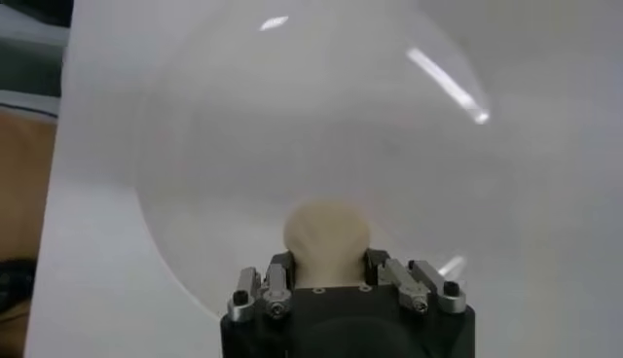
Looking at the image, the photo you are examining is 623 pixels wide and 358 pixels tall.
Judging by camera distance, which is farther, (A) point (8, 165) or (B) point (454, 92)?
(A) point (8, 165)

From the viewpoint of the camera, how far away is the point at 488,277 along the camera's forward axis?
31.1 cm

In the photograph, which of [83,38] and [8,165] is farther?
[8,165]

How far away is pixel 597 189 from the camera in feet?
1.069

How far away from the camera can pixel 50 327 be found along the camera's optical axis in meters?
0.272

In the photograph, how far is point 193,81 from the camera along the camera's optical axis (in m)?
0.278

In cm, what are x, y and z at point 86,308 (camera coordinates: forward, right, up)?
(27.5, -19.8, -10.7)

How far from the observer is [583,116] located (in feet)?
1.068

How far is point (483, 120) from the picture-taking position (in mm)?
309

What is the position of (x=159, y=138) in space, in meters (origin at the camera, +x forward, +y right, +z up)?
(0.278, -0.135, 0.040)

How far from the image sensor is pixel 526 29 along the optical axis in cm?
32.2

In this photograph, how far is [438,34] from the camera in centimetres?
29.8

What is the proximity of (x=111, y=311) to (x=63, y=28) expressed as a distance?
0.744 metres

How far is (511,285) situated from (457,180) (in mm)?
120

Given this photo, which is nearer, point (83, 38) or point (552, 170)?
point (83, 38)

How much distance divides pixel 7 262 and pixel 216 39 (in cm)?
110.7

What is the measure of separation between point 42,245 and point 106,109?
129mm

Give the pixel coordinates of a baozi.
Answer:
(326, 238)
